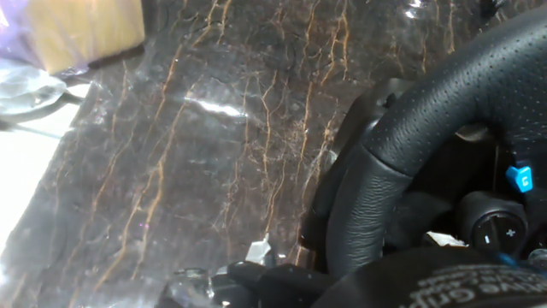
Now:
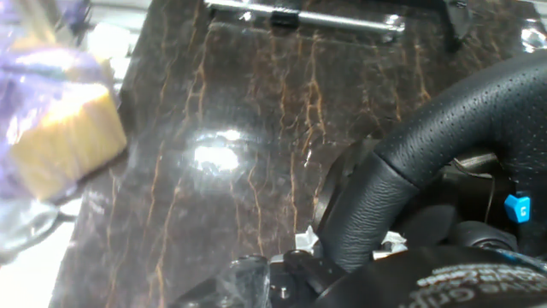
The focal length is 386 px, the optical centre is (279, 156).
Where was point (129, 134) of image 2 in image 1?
[148, 30]
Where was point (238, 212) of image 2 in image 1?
[247, 129]
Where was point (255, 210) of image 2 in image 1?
[264, 129]
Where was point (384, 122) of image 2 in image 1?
[408, 71]
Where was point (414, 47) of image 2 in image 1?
[449, 5]
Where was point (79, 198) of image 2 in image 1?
[88, 83]
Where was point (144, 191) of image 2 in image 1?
[155, 88]
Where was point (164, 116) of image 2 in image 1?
[185, 21]
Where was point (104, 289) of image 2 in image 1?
[103, 173]
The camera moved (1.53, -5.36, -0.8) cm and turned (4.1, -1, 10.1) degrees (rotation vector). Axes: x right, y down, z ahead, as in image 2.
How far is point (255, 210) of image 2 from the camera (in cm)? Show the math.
Same point in image 1: (264, 129)
Lens distortion: small
With the camera's turn undone = (264, 129) rotated by (-4.1, 1, -10.1) degrees = (269, 159)
Parallax in y = 159 − 210 = -51 px
Pixels from centre = 159 − 156 = 3 px
Depth = (focal length × move down − pixels from centre × move ahead) / parallax = (386 × (-5.36) − 3 × (-0.8)) / (-51) = (-2068.96 − (-2.4)) / (-51) = -2066.56 / (-51) = 40.5 cm
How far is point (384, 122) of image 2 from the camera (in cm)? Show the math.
Same point in image 1: (408, 71)
Lens distortion: small
With the camera's turn undone = (408, 71) rotated by (-4.1, 1, -10.1) degrees = (399, 77)
Parallax in y = 77 − 122 = -45 px
Pixels from centre = 77 − 156 = -79 px
Depth = (focal length × move down − pixels from centre × move ahead) / parallax = (386 × (-5.36) − (-79) × (-0.8)) / (-45) = (-2068.96 − 63.2) / (-45) = -2132.16 / (-45) = 47.4 cm
